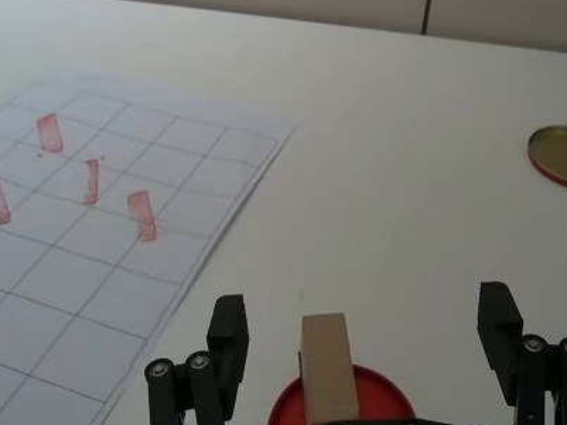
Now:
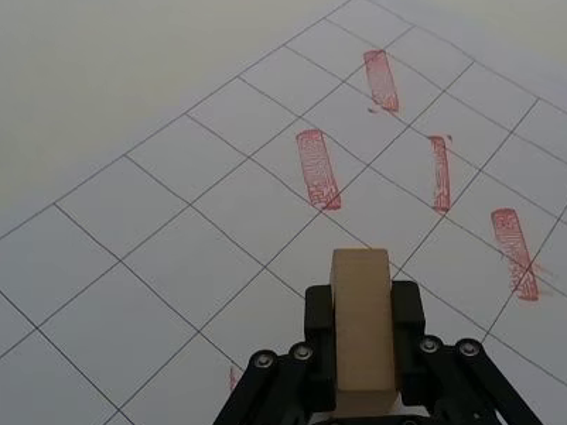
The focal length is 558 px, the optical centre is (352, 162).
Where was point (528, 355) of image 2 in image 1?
[146, 274]
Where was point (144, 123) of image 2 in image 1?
out of view
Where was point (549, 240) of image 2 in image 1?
[169, 202]
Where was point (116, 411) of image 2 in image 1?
out of view
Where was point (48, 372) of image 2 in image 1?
out of view
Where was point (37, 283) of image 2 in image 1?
out of view
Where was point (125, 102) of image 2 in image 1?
out of view
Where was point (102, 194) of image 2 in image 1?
out of view
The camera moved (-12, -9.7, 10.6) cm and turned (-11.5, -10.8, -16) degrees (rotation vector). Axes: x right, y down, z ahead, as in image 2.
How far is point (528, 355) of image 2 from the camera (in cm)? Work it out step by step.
In image 1: (146, 274)
Lens distortion: small
With the camera's turn undone = (146, 274) rotated by (11.5, 10.8, 16) degrees = (253, 116)
Disparity in x = 253 - 528 = -275 px
Pixels from centre = 253 - 352 = -99 px
Depth = (focal length * move right - pixels from centre * move ahead) / disparity = (558 * (-12) - (-99) * 10.6) / (-275) = (-6696 - (-1049.4)) / (-275) = -5646.6 / (-275) = 20.5 cm
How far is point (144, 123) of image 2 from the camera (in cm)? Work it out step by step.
In image 1: out of view, so can't triangulate
Depth ~ 24.3 cm
